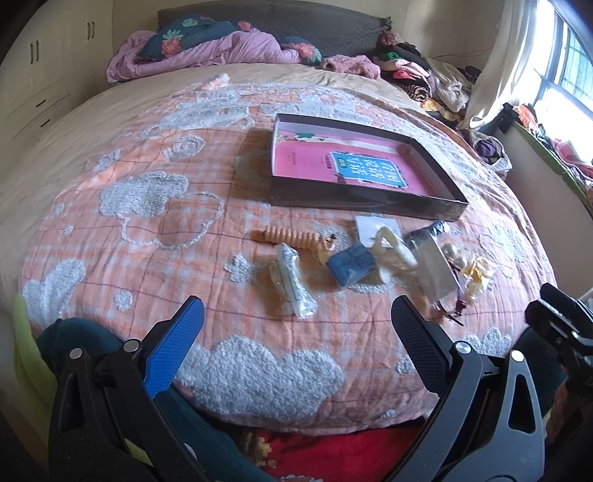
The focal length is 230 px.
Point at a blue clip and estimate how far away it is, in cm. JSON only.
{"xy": [350, 265], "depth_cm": 21.1}
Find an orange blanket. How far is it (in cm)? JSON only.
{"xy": [148, 230], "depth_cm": 22.9}
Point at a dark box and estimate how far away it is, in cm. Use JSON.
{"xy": [365, 202], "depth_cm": 27.2}
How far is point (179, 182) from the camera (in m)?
0.27
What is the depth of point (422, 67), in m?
1.23
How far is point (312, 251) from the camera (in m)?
0.24
